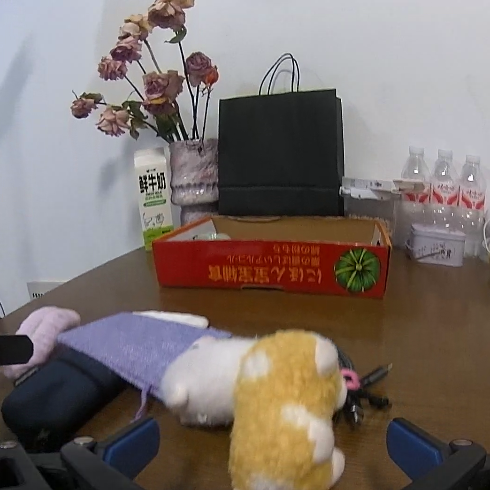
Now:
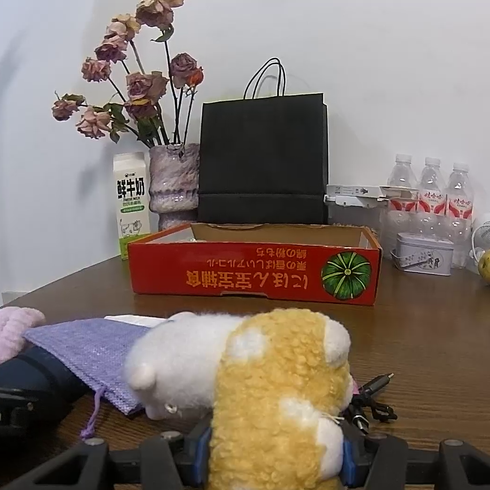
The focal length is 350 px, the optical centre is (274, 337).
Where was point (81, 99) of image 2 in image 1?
[99, 97]
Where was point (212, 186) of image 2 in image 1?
[231, 180]
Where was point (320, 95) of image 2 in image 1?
[334, 91]
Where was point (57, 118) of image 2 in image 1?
[77, 116]
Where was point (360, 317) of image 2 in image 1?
[370, 309]
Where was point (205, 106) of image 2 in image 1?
[222, 102]
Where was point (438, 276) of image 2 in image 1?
[450, 267]
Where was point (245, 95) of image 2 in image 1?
[260, 91]
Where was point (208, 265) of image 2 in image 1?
[228, 261]
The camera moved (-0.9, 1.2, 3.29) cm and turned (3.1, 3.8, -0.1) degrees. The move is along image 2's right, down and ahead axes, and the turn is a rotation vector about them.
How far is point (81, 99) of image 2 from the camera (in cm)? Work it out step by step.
Same point in image 1: (99, 97)
Lens distortion: too large to triangulate
Depth by eye ≈ 56.6 cm
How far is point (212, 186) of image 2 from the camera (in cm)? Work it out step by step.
Same point in image 1: (231, 180)
Lens distortion: too large to triangulate
Depth by eye ≈ 64.7 cm
